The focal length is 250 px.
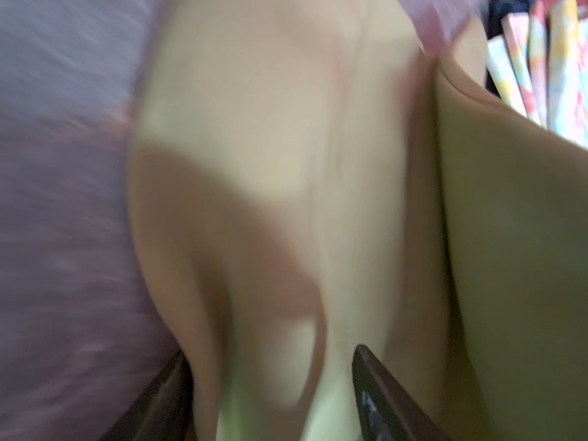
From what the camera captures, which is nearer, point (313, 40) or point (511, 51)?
point (313, 40)

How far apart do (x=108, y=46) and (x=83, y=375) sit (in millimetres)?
100

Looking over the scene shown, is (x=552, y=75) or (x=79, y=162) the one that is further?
(x=552, y=75)

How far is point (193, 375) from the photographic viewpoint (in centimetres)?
8.6

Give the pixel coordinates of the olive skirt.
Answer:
[266,133]

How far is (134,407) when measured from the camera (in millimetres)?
63

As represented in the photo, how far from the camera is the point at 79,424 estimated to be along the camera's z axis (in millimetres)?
73

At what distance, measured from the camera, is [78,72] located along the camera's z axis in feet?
0.233

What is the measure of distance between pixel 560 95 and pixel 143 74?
434 mm

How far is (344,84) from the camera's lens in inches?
5.14

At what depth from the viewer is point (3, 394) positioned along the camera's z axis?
6.2cm

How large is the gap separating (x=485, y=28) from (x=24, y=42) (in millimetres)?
457

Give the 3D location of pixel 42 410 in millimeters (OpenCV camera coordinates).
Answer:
(-74, 52, 67)

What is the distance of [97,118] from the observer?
7.4 centimetres

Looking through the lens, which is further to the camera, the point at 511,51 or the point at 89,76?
the point at 511,51

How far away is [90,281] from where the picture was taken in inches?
2.91

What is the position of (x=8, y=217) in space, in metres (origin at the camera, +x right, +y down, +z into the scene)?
(-0.079, -0.001, 0.062)

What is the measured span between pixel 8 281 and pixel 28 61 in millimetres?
58
